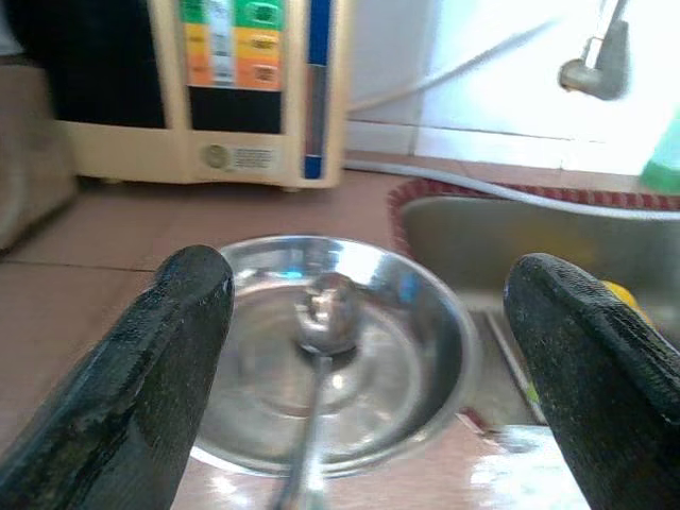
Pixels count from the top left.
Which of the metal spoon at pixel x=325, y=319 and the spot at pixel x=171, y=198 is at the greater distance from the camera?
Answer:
spot at pixel x=171, y=198
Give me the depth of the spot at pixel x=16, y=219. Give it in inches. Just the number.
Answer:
10.9
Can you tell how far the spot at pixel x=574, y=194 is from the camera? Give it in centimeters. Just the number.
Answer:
47.3
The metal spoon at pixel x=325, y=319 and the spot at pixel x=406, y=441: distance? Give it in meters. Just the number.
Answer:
0.087
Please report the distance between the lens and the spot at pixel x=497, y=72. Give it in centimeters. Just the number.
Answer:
47.5
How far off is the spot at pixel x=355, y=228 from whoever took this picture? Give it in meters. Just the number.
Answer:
0.356
